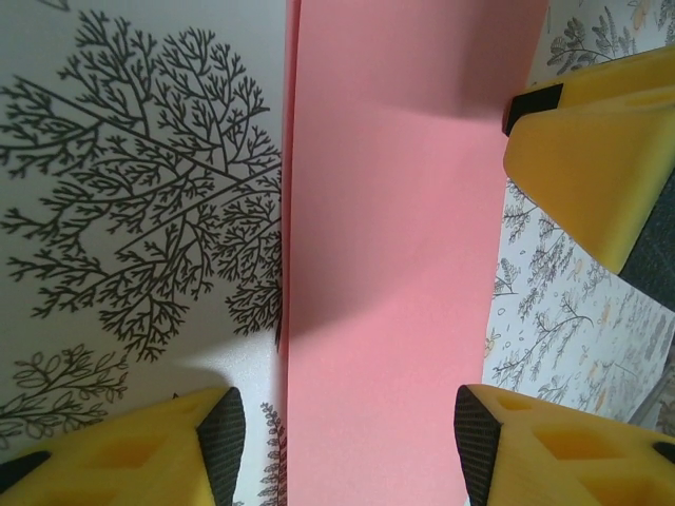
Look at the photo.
**Question:** How much distance separates the camera from point <482, 67>?
**Answer:** 5.0in

**Question:** Give me the depth of point <17, 430>.
**Answer:** 2.6in

**Question:** Is distance camera to point <543, 391> smaller than 4in? Return a boolean.
**Answer:** false

**Question:** What's the distance to point <257, 487> from the camera position?
**Answer:** 4.2in

**Question:** Determine the distance from point <482, 67> to point <280, 19>.
**Answer:** 2.9in

**Question:** depth check: point <280, 19> vs point <446, 58>, which is farther
**Answer:** point <446, 58>

**Question:** What distance separates point <446, 58> from point <17, 430>?
**Answer:** 5.1in

**Question:** Looking at this photo, what's the depth of point <108, 36>?
**Answer:** 2.5in

